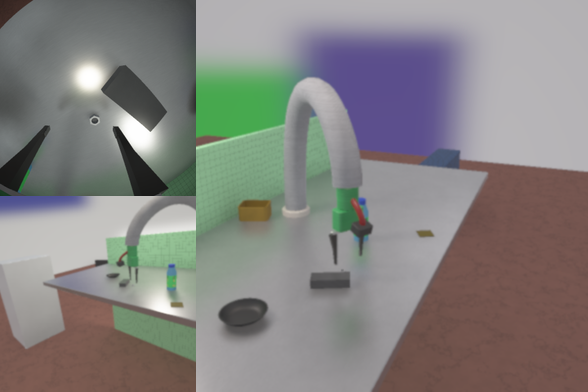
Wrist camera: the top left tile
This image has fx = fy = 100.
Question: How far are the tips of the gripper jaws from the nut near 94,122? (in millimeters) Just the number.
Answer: 33

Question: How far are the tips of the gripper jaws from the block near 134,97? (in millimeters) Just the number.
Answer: 69

